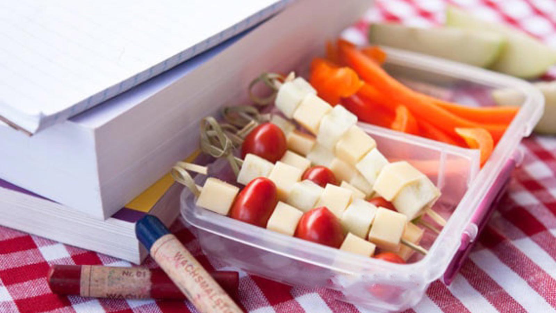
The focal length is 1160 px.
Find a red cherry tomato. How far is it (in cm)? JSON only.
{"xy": [321, 227], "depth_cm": 50.2}
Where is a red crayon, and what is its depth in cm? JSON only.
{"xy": [124, 282], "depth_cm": 50.4}
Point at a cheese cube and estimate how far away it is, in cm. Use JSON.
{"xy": [395, 178], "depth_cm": 52.6}
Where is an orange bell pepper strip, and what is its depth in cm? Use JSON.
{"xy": [410, 95], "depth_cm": 60.3}
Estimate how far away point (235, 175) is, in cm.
54.5
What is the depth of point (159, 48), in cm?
53.8
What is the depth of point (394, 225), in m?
0.51
